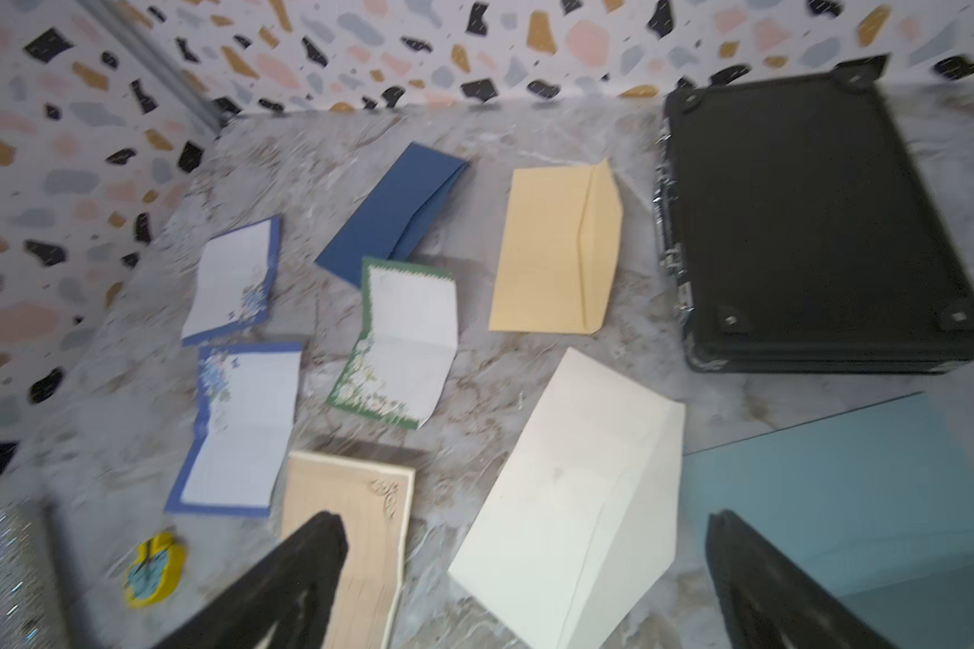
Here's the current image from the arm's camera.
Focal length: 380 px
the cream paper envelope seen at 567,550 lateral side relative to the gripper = right
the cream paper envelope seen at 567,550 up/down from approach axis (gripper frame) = down by 21.6 centimeters
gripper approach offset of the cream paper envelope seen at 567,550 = 13.8 centimeters
